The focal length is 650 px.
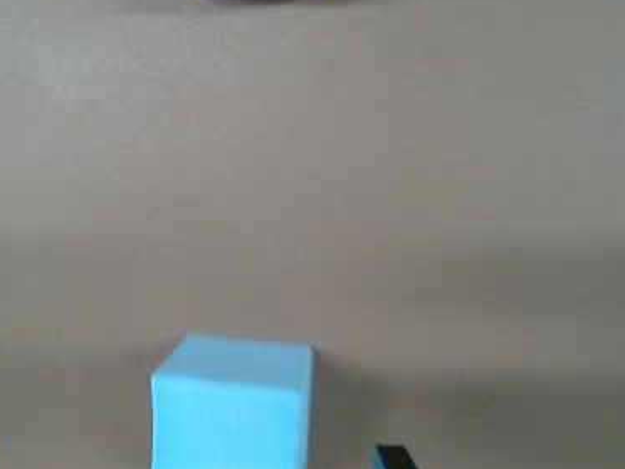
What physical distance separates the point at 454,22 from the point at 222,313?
0.171m

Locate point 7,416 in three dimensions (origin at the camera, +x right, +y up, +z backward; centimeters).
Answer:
(-16.6, -9.9, -33.7)

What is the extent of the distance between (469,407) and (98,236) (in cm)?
19.7

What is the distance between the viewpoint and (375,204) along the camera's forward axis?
0.305 meters

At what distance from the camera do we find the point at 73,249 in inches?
12.60

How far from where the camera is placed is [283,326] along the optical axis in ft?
1.040

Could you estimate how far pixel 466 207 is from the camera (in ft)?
0.991

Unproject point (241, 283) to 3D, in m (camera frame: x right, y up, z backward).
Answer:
(-0.035, -0.024, -0.315)

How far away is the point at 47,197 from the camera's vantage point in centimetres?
31.7

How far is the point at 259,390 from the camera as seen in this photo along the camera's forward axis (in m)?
0.257

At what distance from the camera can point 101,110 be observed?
30.9 centimetres

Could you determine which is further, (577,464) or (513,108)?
(577,464)

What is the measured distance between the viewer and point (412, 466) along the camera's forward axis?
0.140 m

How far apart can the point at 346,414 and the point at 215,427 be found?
0.083 meters

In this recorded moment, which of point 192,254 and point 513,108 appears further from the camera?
point 192,254

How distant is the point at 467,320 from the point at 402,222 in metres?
0.054

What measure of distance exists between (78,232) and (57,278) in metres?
0.027

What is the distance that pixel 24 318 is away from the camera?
0.328m

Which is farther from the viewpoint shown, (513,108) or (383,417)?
(383,417)

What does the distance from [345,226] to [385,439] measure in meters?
0.105

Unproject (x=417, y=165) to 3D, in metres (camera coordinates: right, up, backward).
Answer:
(0.046, 0.031, -0.301)
